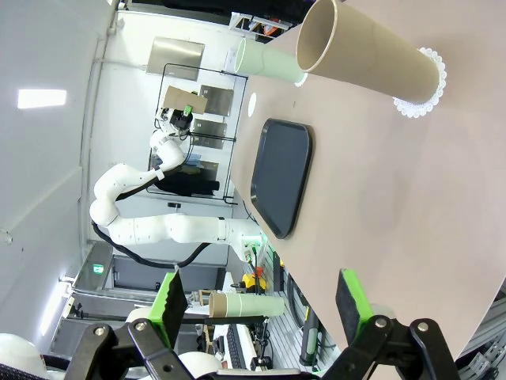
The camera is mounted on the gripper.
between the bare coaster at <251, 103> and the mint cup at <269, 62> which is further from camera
The bare coaster.
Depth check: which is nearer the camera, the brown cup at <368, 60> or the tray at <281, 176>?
That would be the brown cup.
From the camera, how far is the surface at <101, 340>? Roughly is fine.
Looks like 3 in.
